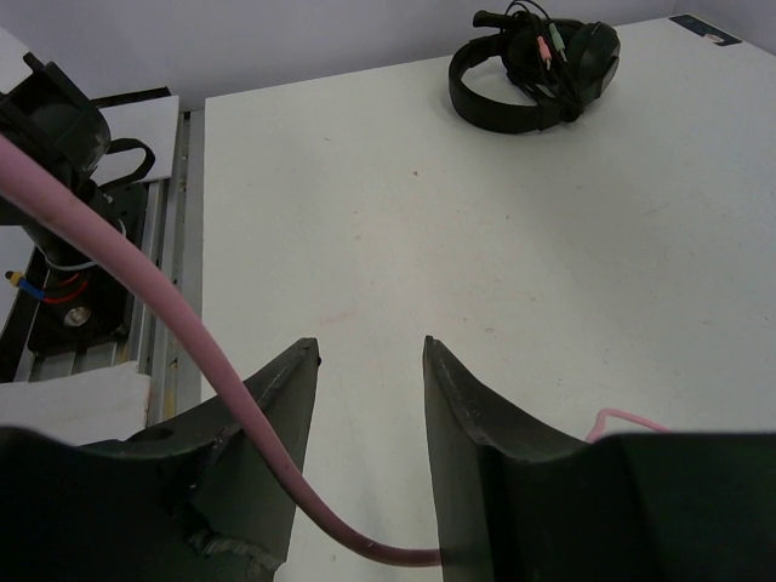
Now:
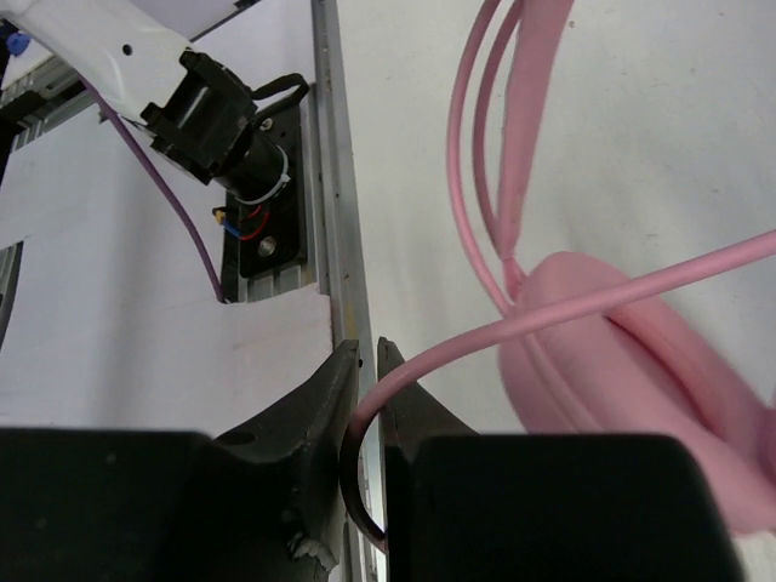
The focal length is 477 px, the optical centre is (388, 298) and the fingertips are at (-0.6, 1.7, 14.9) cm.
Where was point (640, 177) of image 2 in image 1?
[476, 285]
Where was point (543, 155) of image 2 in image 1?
[394, 261]
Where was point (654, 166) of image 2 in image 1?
[486, 278]
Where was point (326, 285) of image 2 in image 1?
[146, 369]
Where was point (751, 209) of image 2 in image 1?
[562, 313]
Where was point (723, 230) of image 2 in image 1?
[544, 328]
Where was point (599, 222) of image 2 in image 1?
[444, 317]
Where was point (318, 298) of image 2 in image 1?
[135, 378]
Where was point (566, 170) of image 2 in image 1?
[414, 274]
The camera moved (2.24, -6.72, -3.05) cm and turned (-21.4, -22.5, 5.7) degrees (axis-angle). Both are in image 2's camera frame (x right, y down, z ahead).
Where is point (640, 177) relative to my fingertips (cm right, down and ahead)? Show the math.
In image 1: (476, 285)
Lens distortion: small
Corrected for the turn = (476, 285) rotated by (21.4, 22.5, -5.7) degrees = (708, 50)
Shift in y = 50 - 177 = -127 px
Pixels from centre = 50 - 298 = -248 px
Depth = (focal length × move down - pixels from centre × move ahead) / shift = (477 × (-6.72) - (-248) × (-3.05)) / (-127) = (-3205.44 - 756.4) / (-127) = -3961.84 / (-127) = 31.2 cm
Right of the camera ≈ 16.7 cm
Down from the camera ≈ -8.0 cm
Offset = (right, down, depth) - fingertips = (16.7, -8.0, 31.2) - (-0.6, 1.7, 14.9) = (17.3, -9.7, 16.3) cm
If I closed now, would that point be between the fingertips? no
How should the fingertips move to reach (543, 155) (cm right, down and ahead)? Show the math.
In image 1: (394, 261)
Lens distortion: small
Corrected for the turn = (394, 261) rotated by (21.4, 22.5, -5.7) degrees = (592, 40)
Shift in y = 40 - 155 = -115 px
Pixels from centre = 40 - 298 = -258 px
Depth = (focal length × move down - pixels from centre × move ahead) / shift = (477 × (-6.72) - (-258) × (-3.05)) / (-115) = (-3205.44 - 786.9) / (-115) = -3992.34 / (-115) = 34.7 cm
Right of the camera = (x - centre x) × depth / focal length = (543 - 388) × 34.7 / 477 = 11.3 cm
Down from the camera = (y - centre y) × depth / focal length = (155 - 298) × 34.7 / 477 = -10.4 cm
Offset = (right, down, depth) - fingertips = (11.3, -10.4, 34.7) - (-0.6, 1.7, 14.9) = (11.9, -12.1, 19.8) cm
If I closed now, would that point be between the fingertips? no
